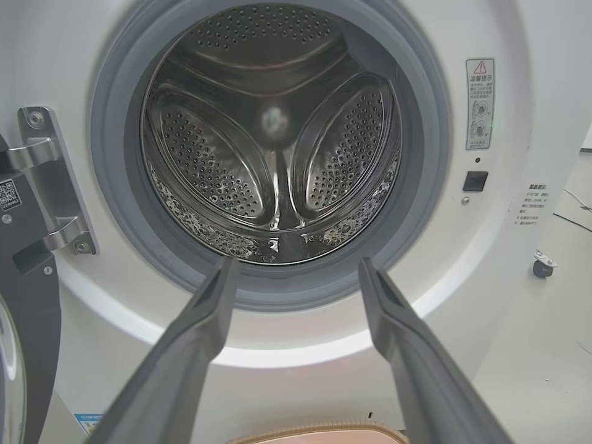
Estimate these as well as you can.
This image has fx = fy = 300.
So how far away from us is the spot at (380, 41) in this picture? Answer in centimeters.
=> Estimated at 25 cm.
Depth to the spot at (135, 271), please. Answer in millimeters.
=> Roughly 326 mm.
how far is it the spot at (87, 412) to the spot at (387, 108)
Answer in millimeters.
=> Best guess: 525 mm.
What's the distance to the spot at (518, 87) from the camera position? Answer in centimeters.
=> Its depth is about 25 cm.
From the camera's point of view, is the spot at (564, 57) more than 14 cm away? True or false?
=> true
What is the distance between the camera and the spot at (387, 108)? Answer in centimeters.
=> It's about 29 cm away.
